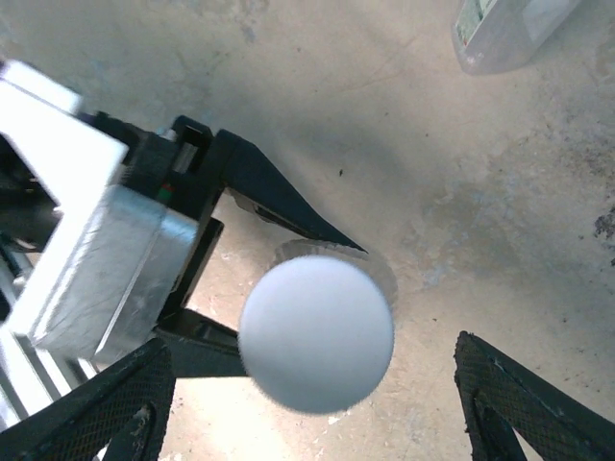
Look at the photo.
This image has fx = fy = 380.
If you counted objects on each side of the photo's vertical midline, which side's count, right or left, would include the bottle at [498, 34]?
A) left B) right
B) right
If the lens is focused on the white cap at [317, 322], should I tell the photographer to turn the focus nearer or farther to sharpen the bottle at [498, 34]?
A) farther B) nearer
A) farther
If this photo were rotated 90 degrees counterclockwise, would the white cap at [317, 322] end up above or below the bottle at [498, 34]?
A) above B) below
B) below
